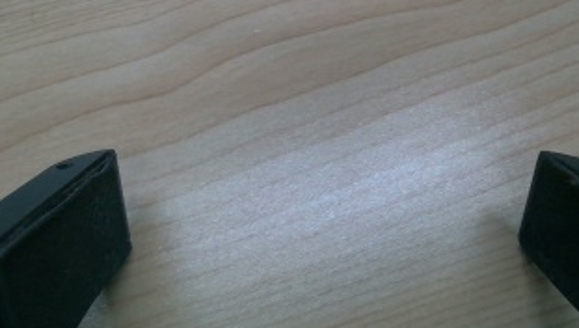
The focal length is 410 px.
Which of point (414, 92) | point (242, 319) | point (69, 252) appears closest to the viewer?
point (69, 252)

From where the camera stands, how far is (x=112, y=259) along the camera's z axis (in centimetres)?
8.3

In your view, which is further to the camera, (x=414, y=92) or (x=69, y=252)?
(x=414, y=92)

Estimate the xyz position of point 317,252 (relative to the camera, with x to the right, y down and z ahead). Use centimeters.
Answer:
(0.7, 2.1, 9.6)

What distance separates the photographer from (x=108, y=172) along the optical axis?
0.262 ft

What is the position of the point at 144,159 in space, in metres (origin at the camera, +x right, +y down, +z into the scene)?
(-0.038, -0.001, 0.106)

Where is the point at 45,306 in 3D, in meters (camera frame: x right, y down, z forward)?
(-0.038, 0.022, 0.063)

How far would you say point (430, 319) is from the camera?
0.294ft

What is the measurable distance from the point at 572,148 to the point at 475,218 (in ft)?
0.117

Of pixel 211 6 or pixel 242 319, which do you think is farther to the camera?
pixel 211 6

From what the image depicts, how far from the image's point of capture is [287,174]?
10.4 centimetres

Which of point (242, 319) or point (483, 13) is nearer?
point (242, 319)

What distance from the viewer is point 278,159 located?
10.5 centimetres

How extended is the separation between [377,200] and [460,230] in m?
0.022

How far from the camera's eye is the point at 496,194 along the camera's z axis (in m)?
0.101

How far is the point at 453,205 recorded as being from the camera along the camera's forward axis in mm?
100

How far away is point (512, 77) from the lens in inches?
4.55

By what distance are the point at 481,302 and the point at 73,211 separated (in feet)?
0.286

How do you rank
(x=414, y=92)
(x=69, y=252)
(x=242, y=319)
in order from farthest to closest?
(x=414, y=92), (x=242, y=319), (x=69, y=252)

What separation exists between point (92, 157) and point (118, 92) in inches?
1.57

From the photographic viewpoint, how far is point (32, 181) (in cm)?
7.2

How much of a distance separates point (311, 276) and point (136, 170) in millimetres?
52

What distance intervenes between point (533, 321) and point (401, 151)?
5.0 centimetres
